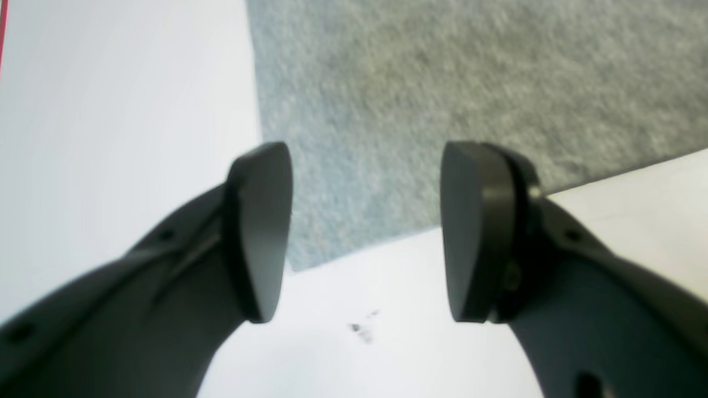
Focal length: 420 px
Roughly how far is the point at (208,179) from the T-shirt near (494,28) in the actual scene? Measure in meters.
The distance is about 0.190 meters.
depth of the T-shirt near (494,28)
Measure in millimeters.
217 millimeters or so.
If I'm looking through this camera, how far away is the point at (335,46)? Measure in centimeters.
The camera is 25.7 centimeters from the point at (335,46).
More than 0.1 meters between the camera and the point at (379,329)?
yes
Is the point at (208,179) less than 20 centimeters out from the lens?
no
